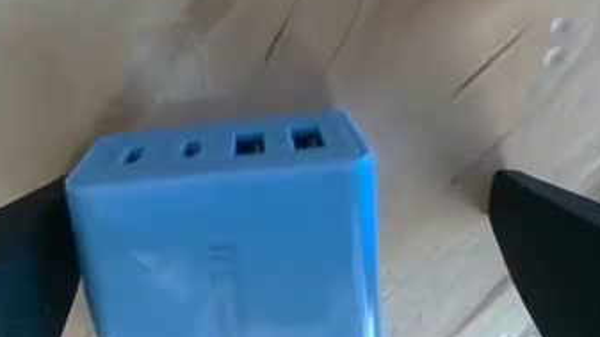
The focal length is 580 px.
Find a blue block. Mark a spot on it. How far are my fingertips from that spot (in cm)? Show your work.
Where the fingertips would meet: pixel (305, 195), depth: about 10.9 cm
Blue block: pixel (223, 211), depth: about 7.7 cm
Ahead = object depth - fingertip depth = 7.7 - 10.9 = -3.2 cm
Right of the fingertips: about -1.4 cm
Down from the fingertips: about -0.3 cm
Distance = sqrt(ahead^2 + right^2 + down^2) = sqrt((-3.2)^2 + (-1.4)^2 + (-0.3)^2) = 3.5 cm
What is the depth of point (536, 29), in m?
0.094
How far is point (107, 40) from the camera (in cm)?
9.3
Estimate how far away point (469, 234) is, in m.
0.105
